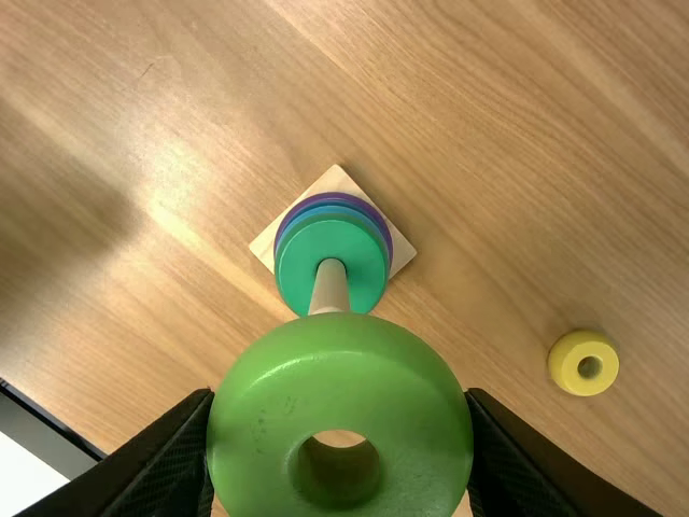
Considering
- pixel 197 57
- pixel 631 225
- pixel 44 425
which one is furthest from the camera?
pixel 44 425

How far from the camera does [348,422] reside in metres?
0.073

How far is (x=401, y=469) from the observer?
75 millimetres

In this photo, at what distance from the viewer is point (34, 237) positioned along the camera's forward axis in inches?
11.86

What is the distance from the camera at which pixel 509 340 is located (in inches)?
12.66

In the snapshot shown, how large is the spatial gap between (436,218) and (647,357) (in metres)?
0.205

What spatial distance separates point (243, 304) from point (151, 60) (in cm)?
18.2

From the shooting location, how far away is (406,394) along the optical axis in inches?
2.85

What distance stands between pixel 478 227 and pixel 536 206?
0.045 meters

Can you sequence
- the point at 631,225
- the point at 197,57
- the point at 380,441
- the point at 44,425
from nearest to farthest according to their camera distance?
the point at 380,441 → the point at 197,57 → the point at 631,225 → the point at 44,425

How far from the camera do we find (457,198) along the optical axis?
30.3 centimetres

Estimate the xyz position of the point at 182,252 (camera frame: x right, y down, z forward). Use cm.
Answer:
(-11.3, -0.6, 30.5)

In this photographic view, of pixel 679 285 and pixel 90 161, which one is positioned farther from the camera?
pixel 679 285

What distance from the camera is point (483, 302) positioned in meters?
0.316

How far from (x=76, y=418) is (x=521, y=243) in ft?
1.208

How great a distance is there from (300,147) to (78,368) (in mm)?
240

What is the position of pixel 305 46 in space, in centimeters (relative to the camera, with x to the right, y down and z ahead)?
(-2.2, -14.6, 28.4)

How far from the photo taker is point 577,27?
0.285 metres

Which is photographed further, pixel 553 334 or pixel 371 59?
pixel 553 334

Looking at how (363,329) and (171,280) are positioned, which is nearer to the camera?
(363,329)

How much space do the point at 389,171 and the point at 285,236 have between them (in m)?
0.120

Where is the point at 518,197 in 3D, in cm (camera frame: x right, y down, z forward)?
(13.2, -4.6, 30.4)

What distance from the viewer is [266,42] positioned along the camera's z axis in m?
0.283
